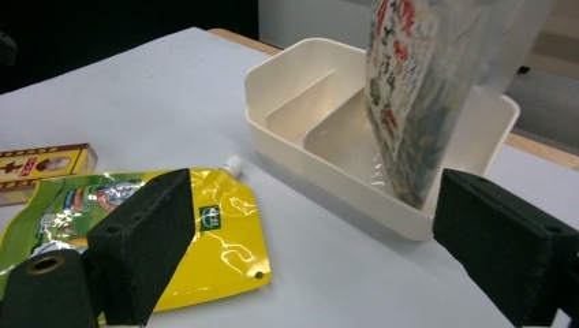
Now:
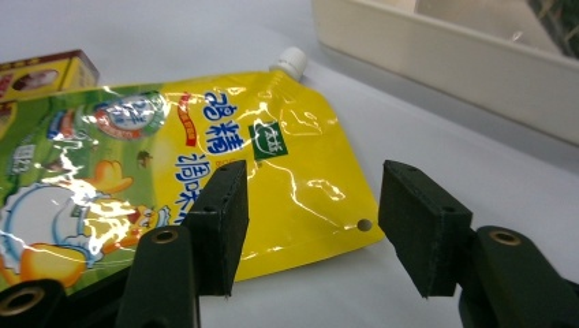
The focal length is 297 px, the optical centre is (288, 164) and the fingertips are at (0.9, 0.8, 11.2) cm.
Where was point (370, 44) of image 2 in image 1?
[283, 158]
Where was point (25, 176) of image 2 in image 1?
[46, 235]
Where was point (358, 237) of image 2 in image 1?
[254, 282]
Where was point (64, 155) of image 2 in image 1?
[73, 222]
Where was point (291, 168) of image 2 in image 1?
[222, 237]
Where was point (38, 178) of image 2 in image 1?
[55, 237]
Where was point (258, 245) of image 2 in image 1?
[193, 286]
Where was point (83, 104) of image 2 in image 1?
[88, 185]
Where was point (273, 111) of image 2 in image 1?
[217, 198]
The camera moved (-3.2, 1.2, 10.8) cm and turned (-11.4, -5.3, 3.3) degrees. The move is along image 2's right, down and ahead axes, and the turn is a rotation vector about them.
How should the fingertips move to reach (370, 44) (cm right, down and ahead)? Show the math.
Same point in image 1: (283, 158)
Lens distortion: small
Without the rotation = (283, 158) rotated by (11.4, 5.3, -3.3) degrees = (309, 97)
Parallax in x = 309 − 370 = -61 px
Pixels from centre = 309 − 288 = 21 px
Depth = (focal length × move right − pixels from centre × move ahead) / parallax = (297 × (-3.2) − 21 × 10.8) / (-61) = (-950.4 − 226.8) / (-61) = -1177.2 / (-61) = 19.3 cm
Right of the camera = (x − centre x) × depth / focal length = (370 − 288) × 19.3 / 297 = 5.3 cm
Down from the camera = (y − centre y) × depth / focal length = (44 − 164) × 19.3 / 297 = -7.8 cm
Offset = (right, down, depth) − fingertips = (5.3, -7.8, 19.3) − (0.9, 0.8, 11.2) = (4.4, -8.6, 8.1) cm
Would the fingertips close on that exact spot? no
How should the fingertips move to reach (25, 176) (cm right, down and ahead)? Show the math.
Same point in image 1: (46, 235)
Lens distortion: small
Without the rotation = (46, 235) rotated by (11.4, 5.3, -3.3) degrees = (97, 184)
Parallax in x = 97 − 25 = 72 px
Pixels from centre = 97 − 288 = -191 px
Depth = (focal length × move right − pixels from centre × move ahead) / parallax = (297 × (-3.2) − (-191) × 10.8) / 72 = (-950.4 − (-2062.8)) / 72 = 1112.4 / 72 = 15.5 cm
Right of the camera ≈ -13.9 cm
Down from the camera ≈ 0.6 cm
Offset = (right, down, depth) − fingertips = (-13.9, 0.6, 15.5) − (0.9, 0.8, 11.2) = (-14.8, -0.2, 4.3) cm
Would the fingertips close on that exact spot? no
